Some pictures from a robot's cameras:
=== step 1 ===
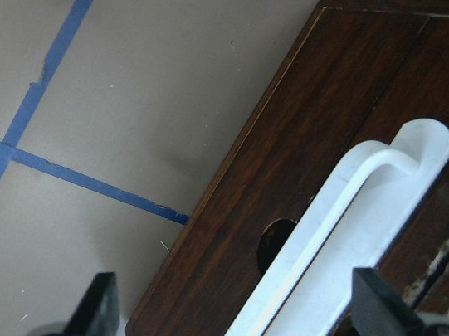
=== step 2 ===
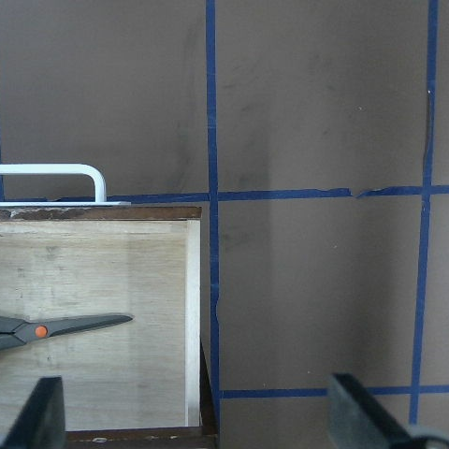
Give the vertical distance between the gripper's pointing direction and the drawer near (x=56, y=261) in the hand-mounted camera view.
Go 0.004 metres up.

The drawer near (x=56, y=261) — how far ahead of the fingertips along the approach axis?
Close to 0.231 metres.

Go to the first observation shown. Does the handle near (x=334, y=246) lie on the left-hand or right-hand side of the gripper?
My answer: right.

